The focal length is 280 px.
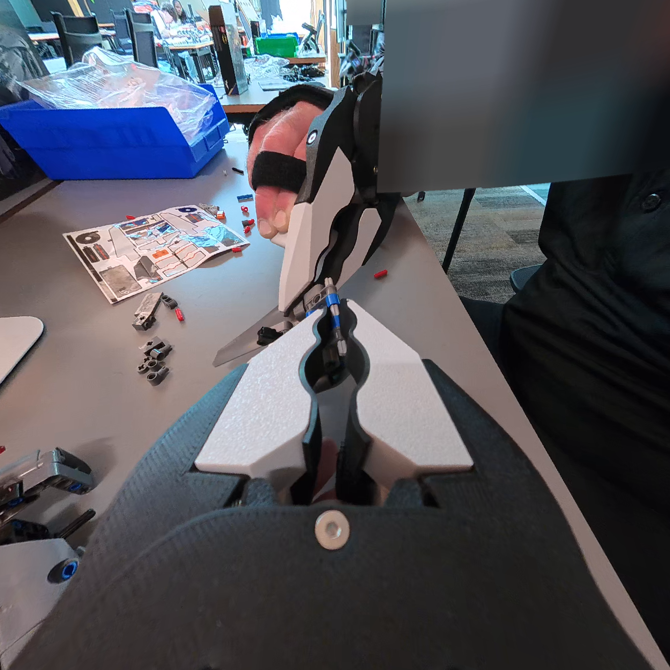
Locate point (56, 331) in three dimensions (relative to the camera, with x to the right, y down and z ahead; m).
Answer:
(-0.254, -0.003, 0.256)

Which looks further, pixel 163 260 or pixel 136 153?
pixel 136 153

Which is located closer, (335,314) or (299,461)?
(299,461)

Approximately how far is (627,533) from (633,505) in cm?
2.4

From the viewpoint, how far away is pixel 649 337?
0.22 meters

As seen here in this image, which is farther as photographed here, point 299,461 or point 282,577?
point 299,461

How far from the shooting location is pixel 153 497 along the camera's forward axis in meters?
0.06

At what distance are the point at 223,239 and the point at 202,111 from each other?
36.6cm

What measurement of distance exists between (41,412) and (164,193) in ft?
1.27

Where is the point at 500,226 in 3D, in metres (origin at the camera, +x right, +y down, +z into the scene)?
(1.090, -0.714, 1.847)

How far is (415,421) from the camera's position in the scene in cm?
7.4

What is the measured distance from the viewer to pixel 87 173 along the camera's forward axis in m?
0.50

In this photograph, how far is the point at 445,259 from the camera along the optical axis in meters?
1.15

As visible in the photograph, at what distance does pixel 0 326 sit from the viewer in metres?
0.26

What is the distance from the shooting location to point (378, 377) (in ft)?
0.29

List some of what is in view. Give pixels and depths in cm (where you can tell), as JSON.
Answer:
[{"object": "single red pin", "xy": [380, 274], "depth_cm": 29.4}, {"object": "partly built grey model", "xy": [39, 482], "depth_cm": 14.1}, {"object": "printed sticker sheet", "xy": [152, 246], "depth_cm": 33.6}, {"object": "blue bin", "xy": [109, 145], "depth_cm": 45.6}, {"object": "small lego assembly", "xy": [332, 300]}]

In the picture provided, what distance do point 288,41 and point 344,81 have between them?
156.6 cm

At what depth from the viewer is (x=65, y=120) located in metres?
0.43
